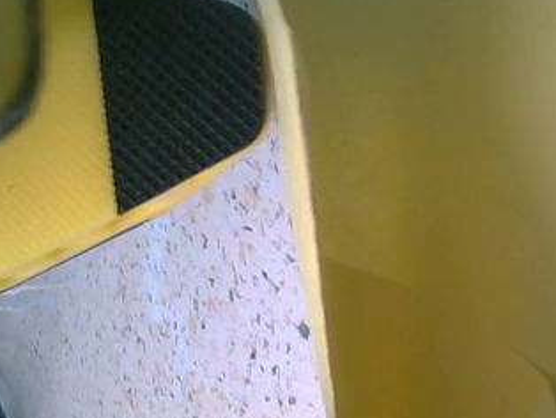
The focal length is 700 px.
Looking at this photo, is point <289, 264> farther from the camera than point <459, 73>? Answer yes or no.

yes

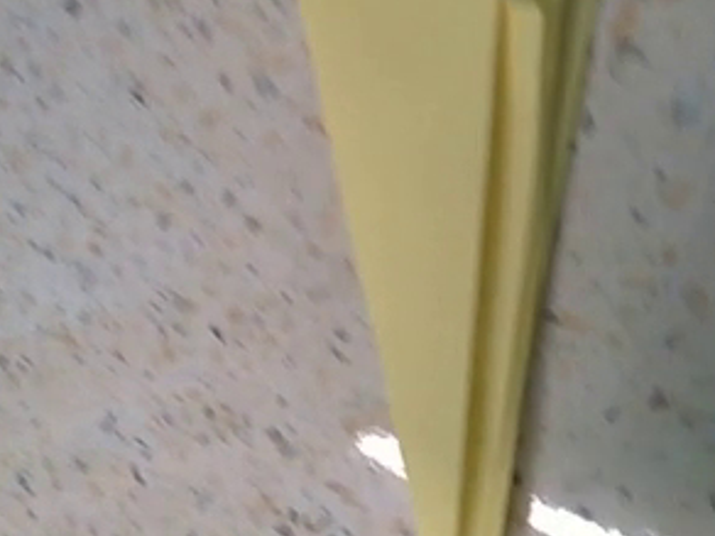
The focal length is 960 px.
Looking at this photo, is point <62, 135> farther from the camera than point <657, 206>? Answer yes or no.

yes

